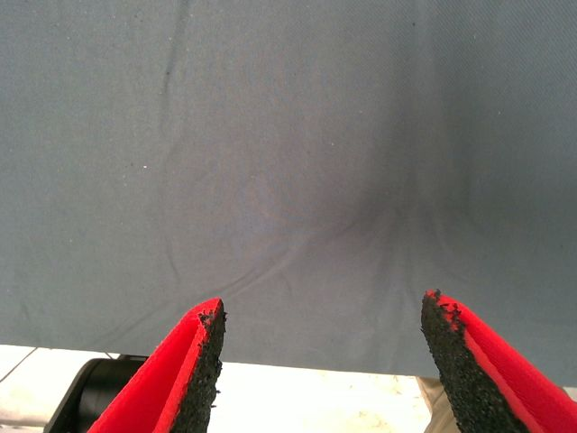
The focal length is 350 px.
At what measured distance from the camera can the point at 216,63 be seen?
0.183 metres

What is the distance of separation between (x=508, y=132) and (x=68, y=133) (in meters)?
0.256

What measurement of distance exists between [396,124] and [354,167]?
34 millimetres

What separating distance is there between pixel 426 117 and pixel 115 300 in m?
0.251

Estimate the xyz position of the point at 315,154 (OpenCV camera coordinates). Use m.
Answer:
(0.013, -0.034, 0.206)

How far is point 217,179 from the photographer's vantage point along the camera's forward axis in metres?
0.215

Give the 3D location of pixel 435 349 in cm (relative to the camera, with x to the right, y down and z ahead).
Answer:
(3.6, 3.5, 8.7)

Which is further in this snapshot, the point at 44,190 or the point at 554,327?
the point at 554,327

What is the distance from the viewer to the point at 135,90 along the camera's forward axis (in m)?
0.191

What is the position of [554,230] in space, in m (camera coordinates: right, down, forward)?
(0.171, 0.012, 0.225)

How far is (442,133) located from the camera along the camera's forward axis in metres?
0.198

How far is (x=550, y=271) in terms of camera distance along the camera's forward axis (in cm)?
24.0

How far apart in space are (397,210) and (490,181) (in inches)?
2.30

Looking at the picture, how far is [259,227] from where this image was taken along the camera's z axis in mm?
230

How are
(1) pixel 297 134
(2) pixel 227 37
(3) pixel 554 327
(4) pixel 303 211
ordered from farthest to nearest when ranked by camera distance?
(3) pixel 554 327 → (4) pixel 303 211 → (1) pixel 297 134 → (2) pixel 227 37

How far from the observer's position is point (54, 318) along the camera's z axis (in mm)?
271

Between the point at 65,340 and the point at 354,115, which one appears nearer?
the point at 354,115

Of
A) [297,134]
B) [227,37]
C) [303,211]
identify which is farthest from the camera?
[303,211]

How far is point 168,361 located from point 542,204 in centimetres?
23.8

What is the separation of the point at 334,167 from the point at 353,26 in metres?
0.076

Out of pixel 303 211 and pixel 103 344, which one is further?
pixel 103 344

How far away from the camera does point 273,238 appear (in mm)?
234

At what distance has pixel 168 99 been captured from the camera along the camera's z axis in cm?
19.3
